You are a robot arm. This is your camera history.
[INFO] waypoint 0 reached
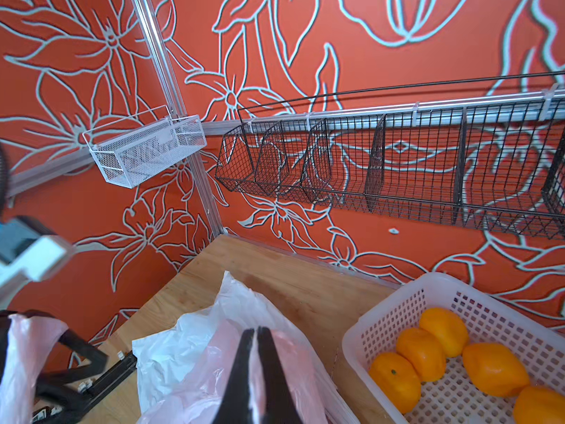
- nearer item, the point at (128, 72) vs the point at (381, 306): the point at (381, 306)
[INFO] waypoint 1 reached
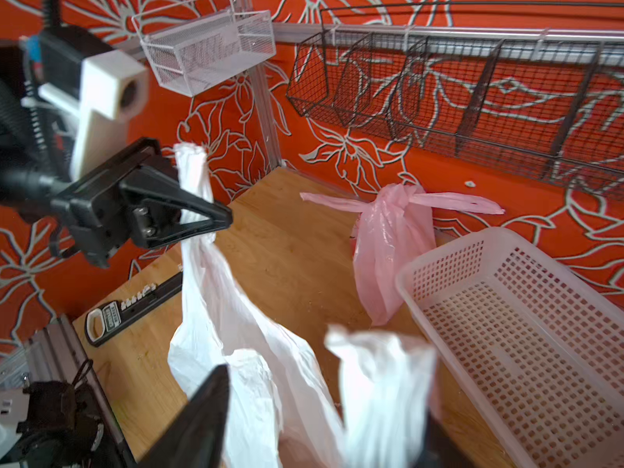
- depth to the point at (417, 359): 9.5 centimetres
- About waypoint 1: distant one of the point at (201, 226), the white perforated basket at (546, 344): the white perforated basket at (546, 344)
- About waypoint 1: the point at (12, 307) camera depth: 54.6 centimetres
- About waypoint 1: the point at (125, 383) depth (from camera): 51.0 centimetres
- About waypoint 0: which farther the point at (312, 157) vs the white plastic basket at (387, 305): the point at (312, 157)
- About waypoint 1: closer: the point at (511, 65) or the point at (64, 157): the point at (64, 157)
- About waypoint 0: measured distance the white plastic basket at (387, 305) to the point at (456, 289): 13.6 centimetres
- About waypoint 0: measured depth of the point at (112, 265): 64.2 centimetres
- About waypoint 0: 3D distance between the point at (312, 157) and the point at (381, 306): 33.0 centimetres
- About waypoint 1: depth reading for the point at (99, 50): 16.5 centimetres
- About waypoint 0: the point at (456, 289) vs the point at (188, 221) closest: the point at (456, 289)
